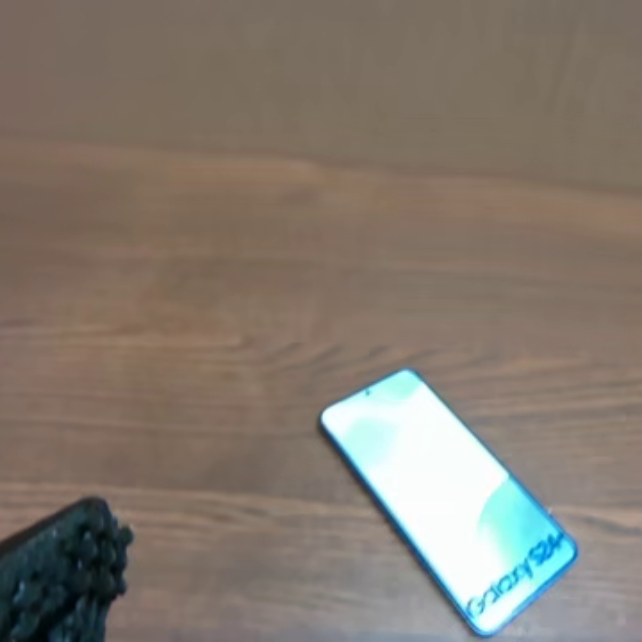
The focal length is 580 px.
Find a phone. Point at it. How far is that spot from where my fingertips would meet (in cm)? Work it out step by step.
Where the fingertips would meet: pixel (393, 527), depth ≈ 9.5 cm
Phone: pixel (494, 550), depth ≈ 30.9 cm
Ahead = object depth - fingertip depth = 30.9 - 9.5 = 21.4 cm
Right of the fingertips ≈ 5.2 cm
Down from the fingertips ≈ 8.8 cm
Total distance = √(ahead² + right² + down²) = √(21.4² + 5.2² + 8.8²) = 23.7 cm
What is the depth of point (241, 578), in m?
0.294
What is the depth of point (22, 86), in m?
0.542
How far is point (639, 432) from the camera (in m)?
0.387
